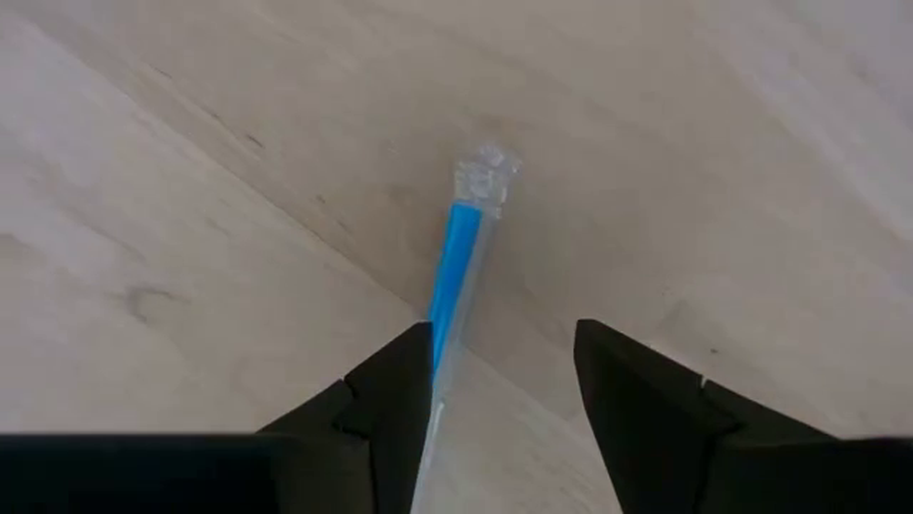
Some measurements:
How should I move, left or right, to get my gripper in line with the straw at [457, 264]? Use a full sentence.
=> Relative to my fingers, the straw at [457, 264] is on my left.
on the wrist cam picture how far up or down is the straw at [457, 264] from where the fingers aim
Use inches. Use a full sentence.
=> Measured in the wrist cam image, the straw at [457, 264]'s vertical distance from the end effector's aim line is 0.6 inches up.
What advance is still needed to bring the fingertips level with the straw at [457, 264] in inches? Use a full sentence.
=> The axial distance from the jaws to the straw at [457, 264] is 0.4 inches.
